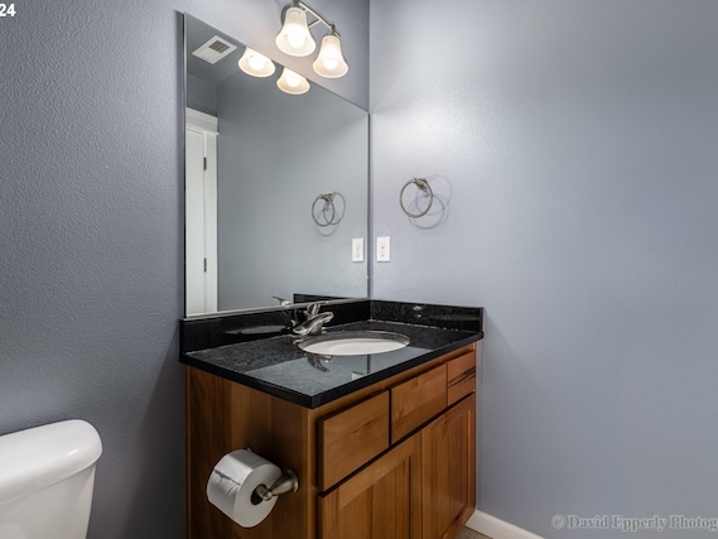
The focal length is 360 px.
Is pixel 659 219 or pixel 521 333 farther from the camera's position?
pixel 521 333

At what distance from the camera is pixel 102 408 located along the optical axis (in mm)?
972

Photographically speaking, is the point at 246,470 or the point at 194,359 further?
the point at 194,359

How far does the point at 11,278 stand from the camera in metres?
0.84

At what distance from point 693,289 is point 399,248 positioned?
1055mm

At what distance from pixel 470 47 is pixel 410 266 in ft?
3.18

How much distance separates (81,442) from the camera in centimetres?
80

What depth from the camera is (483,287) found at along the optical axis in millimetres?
1474

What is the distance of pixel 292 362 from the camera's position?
105cm

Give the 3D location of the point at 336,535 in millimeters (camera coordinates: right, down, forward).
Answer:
(-53, 621, 839)

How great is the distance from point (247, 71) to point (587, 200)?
1306 mm

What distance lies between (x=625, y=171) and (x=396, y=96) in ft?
3.37

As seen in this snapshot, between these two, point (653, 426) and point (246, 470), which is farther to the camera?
point (653, 426)

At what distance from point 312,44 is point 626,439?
70.3 inches

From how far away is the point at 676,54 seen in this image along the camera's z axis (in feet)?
3.66

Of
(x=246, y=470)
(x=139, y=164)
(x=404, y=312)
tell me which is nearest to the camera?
(x=246, y=470)

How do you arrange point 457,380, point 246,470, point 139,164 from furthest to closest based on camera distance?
point 457,380 → point 139,164 → point 246,470

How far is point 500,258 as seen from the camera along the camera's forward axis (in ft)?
4.70

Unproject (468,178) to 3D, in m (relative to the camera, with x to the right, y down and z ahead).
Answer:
(0.46, -0.38, 1.51)

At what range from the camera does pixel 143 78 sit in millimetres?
1048

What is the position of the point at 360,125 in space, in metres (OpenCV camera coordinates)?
(0.01, -0.73, 1.82)

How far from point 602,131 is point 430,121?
0.67 m

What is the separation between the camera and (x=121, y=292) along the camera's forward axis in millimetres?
1005
